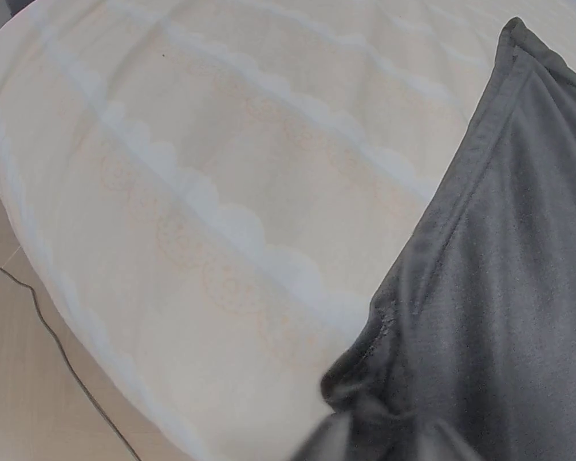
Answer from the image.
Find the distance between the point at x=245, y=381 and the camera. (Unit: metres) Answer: approx. 0.097 m
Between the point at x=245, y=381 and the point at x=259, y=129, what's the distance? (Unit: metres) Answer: approx. 0.116 m
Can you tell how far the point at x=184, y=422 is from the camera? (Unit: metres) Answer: approx. 0.093 m
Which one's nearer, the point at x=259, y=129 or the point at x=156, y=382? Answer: the point at x=156, y=382
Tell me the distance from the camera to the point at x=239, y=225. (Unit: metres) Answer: approx. 0.126 m
